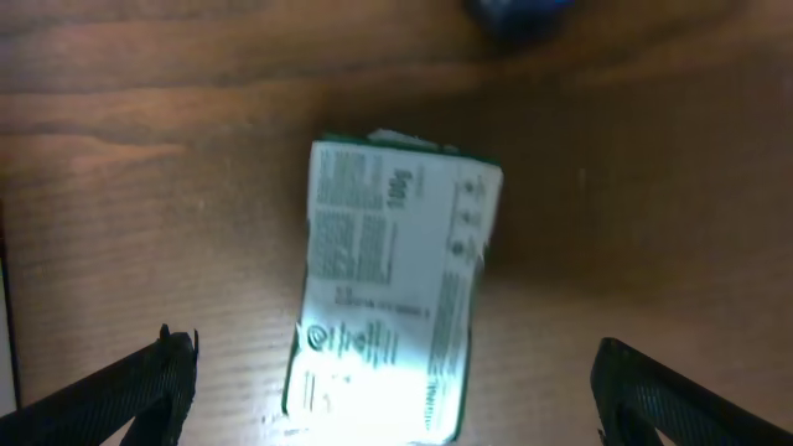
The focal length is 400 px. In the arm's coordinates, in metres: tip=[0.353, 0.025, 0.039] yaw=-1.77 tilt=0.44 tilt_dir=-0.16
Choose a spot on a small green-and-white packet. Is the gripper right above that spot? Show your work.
Small green-and-white packet: pixel (390, 285)
Where the gripper would land: (393, 342)
Gap right in the picture ≈ -0.001 m
Gap up in the picture ≈ 0.016 m
Picture right, in the arm's axes = (cos(yaw), sin(yaw)) = (cos(-1.77), sin(-1.77)) = (-0.198, -0.980)
Picture up, in the arm's axes = (-sin(yaw), cos(yaw)) = (0.980, -0.198)
Move = gap right × picture right + gap up × picture up = -0.001 × (-0.198, -0.980) + 0.016 × (0.980, -0.198) = (0.016, -0.002) m
New position = tip + move = (0.353, 0.025) + (0.016, -0.002) = (0.369, 0.023) m
Distance to move = √(0.016² + (-0.002)²) = 0.016 m
Lined up (within 0.02 m)? 0.016 < 0.02, so yes
